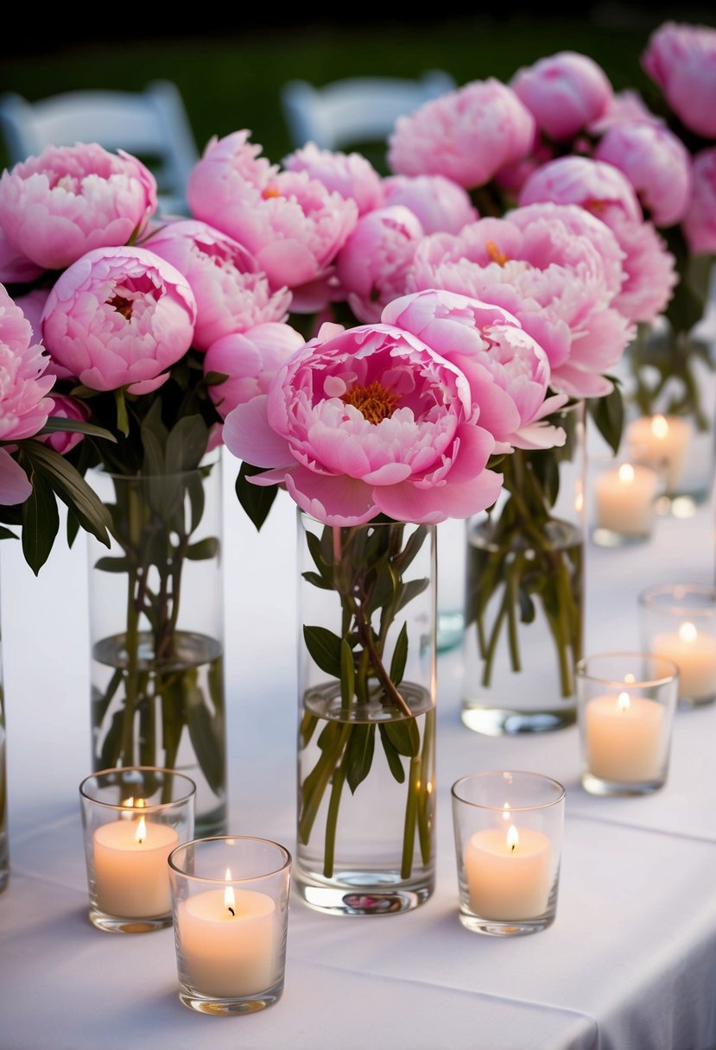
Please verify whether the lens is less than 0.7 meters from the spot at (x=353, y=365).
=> no
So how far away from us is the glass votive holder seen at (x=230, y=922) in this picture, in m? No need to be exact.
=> approx. 1.25 meters
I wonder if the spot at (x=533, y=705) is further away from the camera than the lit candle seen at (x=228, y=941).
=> yes
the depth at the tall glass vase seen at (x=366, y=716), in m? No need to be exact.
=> approx. 1.37 meters
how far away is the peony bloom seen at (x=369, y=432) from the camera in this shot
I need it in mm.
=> approx. 1263 millimeters
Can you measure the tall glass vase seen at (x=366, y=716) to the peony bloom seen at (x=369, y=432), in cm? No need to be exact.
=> approx. 20 centimeters
